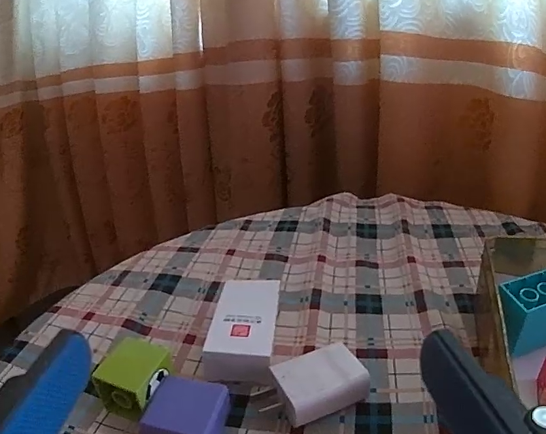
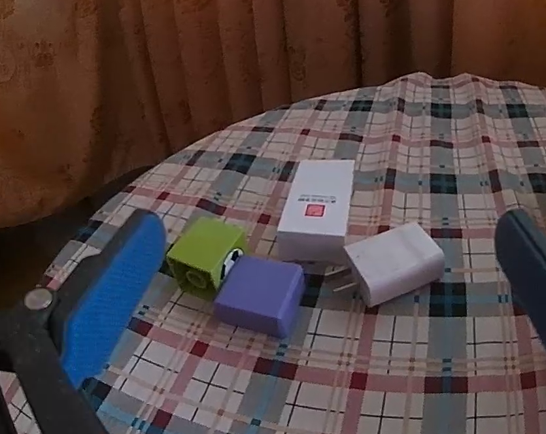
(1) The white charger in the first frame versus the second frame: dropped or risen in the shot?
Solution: Dropped.
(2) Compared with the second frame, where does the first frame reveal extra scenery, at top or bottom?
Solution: Top.
